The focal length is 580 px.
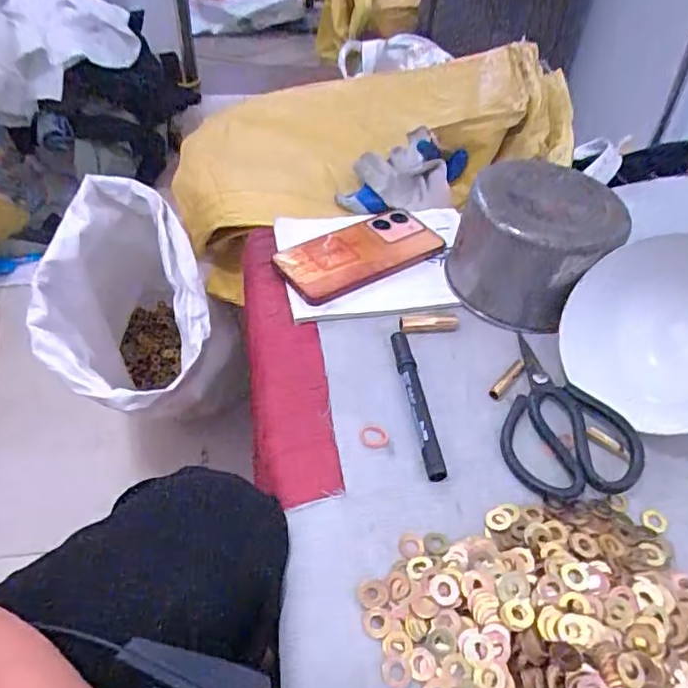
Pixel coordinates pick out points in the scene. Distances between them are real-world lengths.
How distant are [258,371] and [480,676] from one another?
26.8 centimetres

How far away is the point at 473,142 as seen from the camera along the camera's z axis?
0.715m

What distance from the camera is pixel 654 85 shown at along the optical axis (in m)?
0.987

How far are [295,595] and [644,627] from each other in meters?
0.192

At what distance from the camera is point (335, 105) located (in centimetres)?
84.0

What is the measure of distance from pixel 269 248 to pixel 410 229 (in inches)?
5.52

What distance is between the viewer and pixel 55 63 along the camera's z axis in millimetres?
907

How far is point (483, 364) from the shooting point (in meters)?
0.474

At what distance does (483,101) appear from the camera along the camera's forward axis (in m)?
0.864

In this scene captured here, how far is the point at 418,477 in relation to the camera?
0.400 meters

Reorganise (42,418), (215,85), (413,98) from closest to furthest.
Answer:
1. (413,98)
2. (42,418)
3. (215,85)

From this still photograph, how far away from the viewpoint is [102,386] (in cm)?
62.6

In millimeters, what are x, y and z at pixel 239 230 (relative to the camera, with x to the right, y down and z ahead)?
(-137, -149, 754)

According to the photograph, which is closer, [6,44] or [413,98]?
[413,98]

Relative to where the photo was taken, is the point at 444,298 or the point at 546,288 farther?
the point at 444,298

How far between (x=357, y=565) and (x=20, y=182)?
1070 millimetres

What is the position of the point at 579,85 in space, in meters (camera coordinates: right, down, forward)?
(0.411, -0.451, 1.010)

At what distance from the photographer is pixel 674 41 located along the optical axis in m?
0.914

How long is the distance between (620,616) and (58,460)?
33.08 inches

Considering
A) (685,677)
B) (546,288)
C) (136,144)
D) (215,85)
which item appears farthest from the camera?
(215,85)

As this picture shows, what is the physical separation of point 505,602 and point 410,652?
0.060 m

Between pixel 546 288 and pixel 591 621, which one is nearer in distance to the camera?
pixel 591 621

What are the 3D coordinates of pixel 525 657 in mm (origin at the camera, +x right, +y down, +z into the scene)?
(98, 170, 312)
